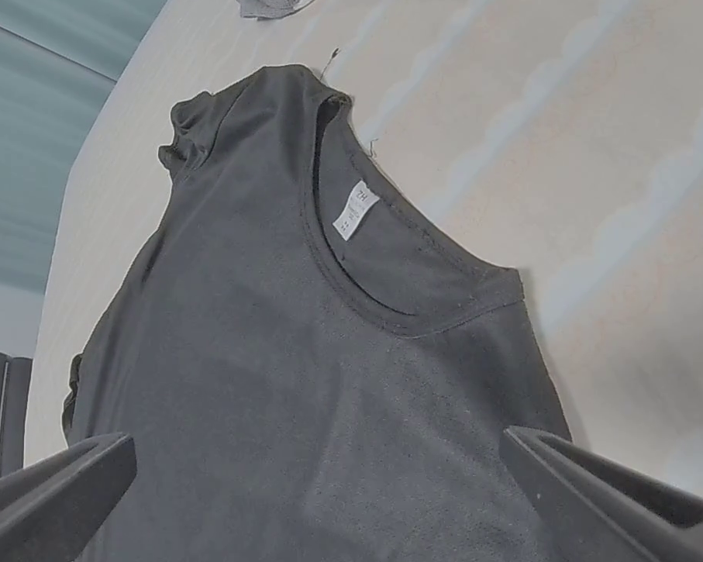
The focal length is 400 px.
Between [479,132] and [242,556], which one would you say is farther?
[242,556]

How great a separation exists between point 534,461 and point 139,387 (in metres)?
0.379

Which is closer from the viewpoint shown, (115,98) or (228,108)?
(228,108)

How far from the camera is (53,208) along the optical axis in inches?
68.86

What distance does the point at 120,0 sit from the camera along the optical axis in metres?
1.123

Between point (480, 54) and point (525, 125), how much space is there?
0.056m

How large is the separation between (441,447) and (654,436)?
0.083m

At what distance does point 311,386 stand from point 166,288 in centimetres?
22.3

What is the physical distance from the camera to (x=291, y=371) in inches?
9.09

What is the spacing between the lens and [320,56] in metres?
0.294

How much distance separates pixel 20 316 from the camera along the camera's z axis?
204.0cm

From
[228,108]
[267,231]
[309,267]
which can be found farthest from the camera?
[228,108]

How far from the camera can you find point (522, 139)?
0.172 metres

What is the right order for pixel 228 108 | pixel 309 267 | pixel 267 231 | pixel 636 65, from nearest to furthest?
pixel 636 65 → pixel 309 267 → pixel 267 231 → pixel 228 108

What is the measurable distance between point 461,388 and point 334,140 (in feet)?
0.573

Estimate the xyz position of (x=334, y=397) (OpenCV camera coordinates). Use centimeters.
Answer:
(-0.8, 6.1, 20.7)

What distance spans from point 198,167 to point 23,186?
1928mm

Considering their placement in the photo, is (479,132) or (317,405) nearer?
(479,132)

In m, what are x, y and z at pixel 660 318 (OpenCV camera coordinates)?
(0.108, 0.015, 0.123)

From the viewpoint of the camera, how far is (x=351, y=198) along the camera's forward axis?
9.14 inches

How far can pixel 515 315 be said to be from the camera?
0.154 m

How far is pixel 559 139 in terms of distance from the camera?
0.524ft

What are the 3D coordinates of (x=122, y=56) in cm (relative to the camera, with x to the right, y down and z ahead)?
(-91.1, -89.4, 130.3)
